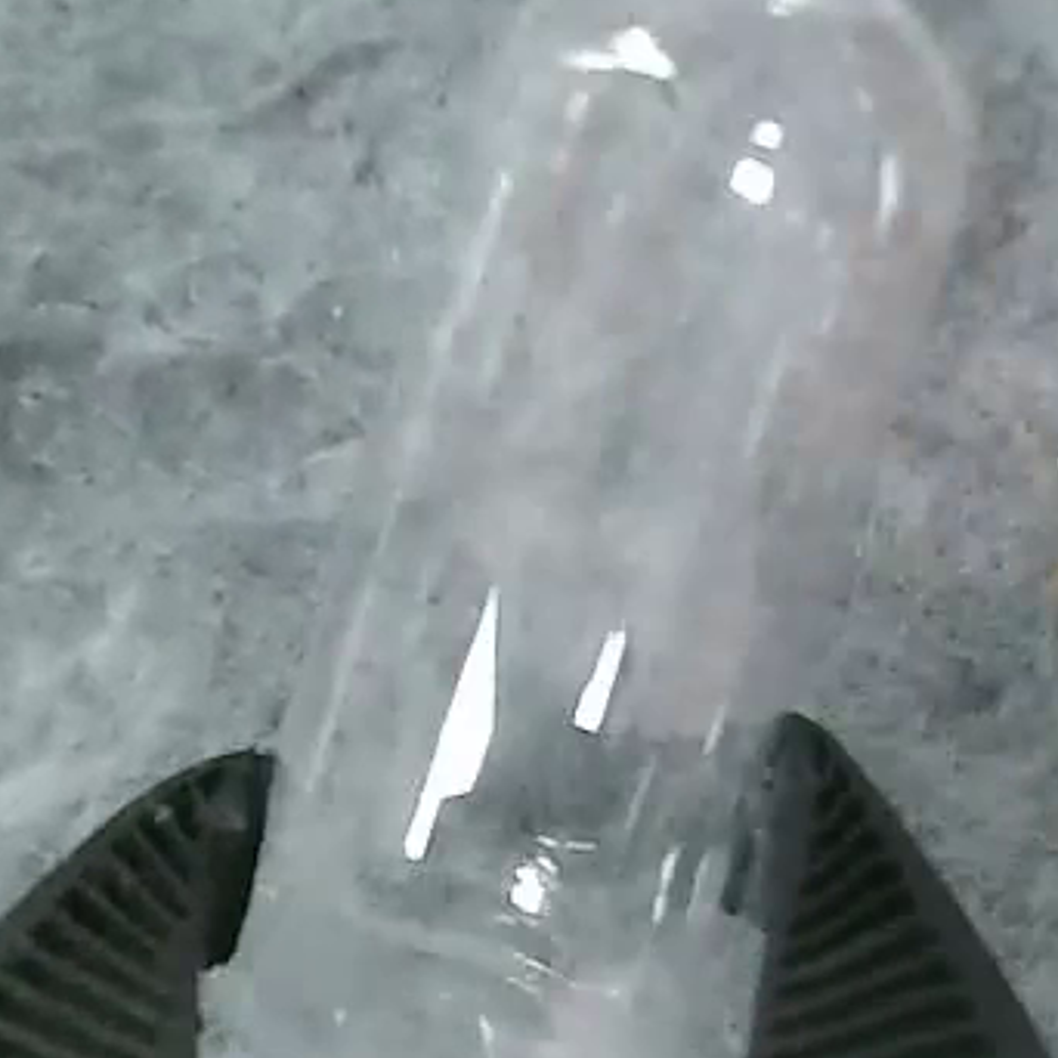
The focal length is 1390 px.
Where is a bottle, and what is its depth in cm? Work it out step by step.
Position in the image: (675, 338)
Opposite edges: (402, 402), (803, 530)
Span in the image = sqrt((803 - 402)**2 + (530 - 402)**2) = 421 px
Physical span ~ 4.1 cm
Distance from the camera = focal length * physical span / span in the image = 1390 * 4.1 / 421 = 13.5 cm
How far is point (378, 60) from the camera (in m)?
0.14
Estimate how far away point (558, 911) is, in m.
0.14
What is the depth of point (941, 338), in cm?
13.5
